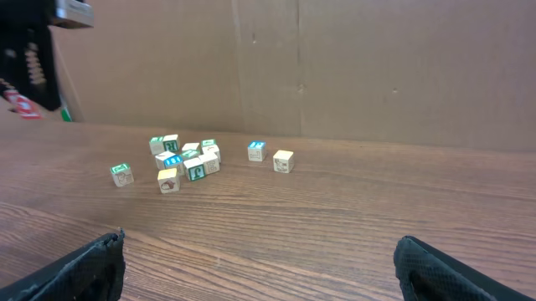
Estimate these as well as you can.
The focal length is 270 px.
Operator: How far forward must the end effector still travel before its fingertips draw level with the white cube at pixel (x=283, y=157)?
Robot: 0.370 meters
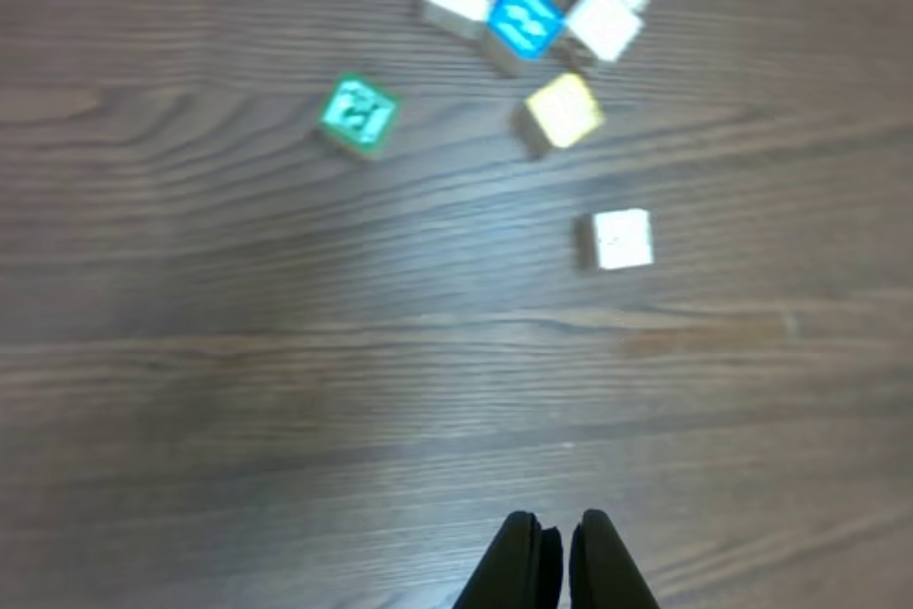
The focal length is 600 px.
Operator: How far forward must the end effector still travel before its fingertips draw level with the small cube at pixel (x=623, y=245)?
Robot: 0.249 meters
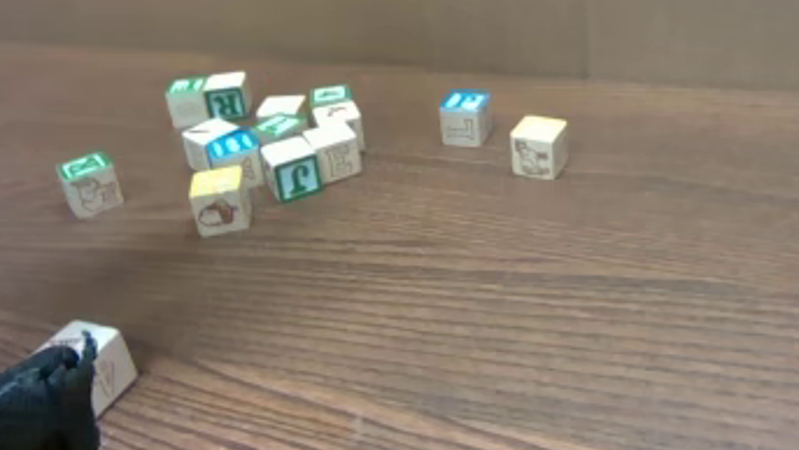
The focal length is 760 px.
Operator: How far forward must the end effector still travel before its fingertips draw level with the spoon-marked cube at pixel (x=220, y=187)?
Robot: 0.329 meters
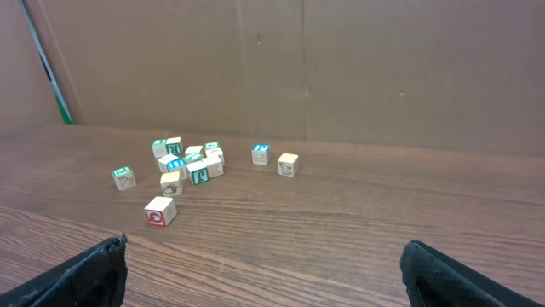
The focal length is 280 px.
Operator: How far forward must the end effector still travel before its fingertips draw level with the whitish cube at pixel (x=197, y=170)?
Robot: 0.364 meters
